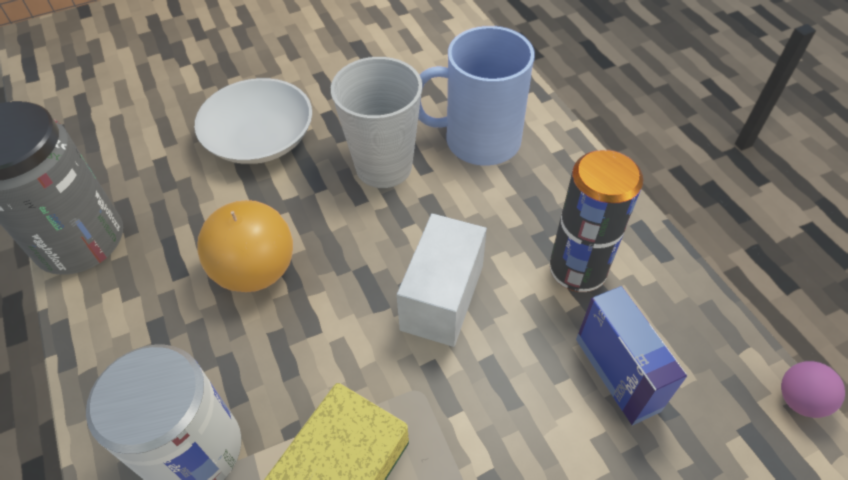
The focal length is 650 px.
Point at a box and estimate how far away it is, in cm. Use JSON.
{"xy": [441, 279], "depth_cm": 52.6}
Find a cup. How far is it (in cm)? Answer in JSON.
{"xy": [379, 135], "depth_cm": 59.1}
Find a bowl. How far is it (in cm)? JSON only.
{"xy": [253, 120], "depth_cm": 71.9}
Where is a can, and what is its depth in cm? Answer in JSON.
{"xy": [594, 218], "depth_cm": 50.0}
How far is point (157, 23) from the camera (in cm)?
83.2
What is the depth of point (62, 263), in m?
0.59
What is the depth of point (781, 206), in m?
1.81
